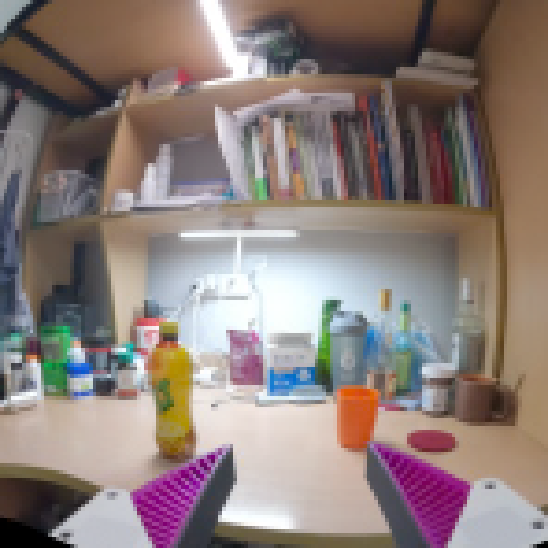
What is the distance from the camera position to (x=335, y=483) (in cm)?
36.9

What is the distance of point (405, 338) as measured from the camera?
0.751m

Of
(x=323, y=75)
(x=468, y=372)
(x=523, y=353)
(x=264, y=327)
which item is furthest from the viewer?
(x=264, y=327)

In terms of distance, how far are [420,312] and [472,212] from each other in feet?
1.441

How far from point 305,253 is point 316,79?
555 mm

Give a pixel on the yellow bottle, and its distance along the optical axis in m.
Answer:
(172, 394), 0.422 m

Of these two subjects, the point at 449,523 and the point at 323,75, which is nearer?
the point at 449,523

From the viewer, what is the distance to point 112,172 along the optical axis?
80.9 centimetres

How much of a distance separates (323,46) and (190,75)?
0.437 metres

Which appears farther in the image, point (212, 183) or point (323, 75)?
point (212, 183)

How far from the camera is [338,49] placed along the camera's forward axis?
783 mm

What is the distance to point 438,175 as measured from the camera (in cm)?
70.4

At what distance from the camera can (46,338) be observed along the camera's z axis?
2.111 ft

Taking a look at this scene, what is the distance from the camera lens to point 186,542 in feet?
0.225

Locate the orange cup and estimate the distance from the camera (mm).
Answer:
(357, 420), 478 mm

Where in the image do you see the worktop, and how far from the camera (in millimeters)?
(279, 472), 406 millimeters

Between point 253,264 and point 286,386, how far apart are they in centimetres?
44.3

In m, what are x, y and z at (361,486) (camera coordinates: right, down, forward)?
(0.113, 0.284, 0.356)

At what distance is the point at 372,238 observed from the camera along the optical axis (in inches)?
40.22

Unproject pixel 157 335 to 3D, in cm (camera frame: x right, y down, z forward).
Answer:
(-35.8, 17.5, 93.0)
